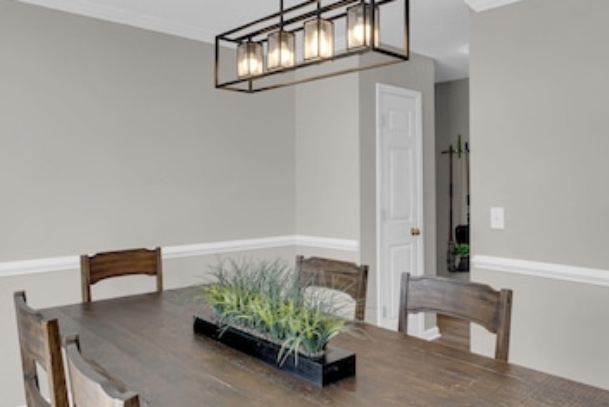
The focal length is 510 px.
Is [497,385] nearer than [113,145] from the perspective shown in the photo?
Yes

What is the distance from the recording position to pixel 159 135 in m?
3.49

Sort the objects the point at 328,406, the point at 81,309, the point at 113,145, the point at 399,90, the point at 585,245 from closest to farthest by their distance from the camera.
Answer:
the point at 328,406
the point at 81,309
the point at 585,245
the point at 113,145
the point at 399,90

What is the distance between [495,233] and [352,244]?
1192mm

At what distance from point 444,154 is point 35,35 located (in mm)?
4184

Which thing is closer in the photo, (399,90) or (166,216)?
(166,216)

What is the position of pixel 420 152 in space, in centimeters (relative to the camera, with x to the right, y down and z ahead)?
(102, -46, 456)

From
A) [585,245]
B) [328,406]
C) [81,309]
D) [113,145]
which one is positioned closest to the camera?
[328,406]

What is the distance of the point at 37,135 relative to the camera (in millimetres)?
2956

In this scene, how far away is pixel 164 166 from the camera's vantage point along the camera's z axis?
3521 millimetres

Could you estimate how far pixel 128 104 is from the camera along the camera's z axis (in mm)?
3331

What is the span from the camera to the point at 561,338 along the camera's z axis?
2801mm

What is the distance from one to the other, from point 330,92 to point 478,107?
4.38 ft

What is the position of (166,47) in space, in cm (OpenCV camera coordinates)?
(-97, -110, 351)

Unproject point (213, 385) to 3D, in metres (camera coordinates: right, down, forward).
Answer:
(-0.25, 0.49, 1.41)

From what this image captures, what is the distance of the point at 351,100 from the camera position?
399 centimetres

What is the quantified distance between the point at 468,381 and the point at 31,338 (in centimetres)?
121

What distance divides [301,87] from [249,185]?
3.24 feet

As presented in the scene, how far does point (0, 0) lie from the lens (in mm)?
2796

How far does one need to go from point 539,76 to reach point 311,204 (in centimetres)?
202

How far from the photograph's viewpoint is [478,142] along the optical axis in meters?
3.16

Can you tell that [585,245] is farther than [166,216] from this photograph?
No

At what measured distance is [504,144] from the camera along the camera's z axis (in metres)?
3.02
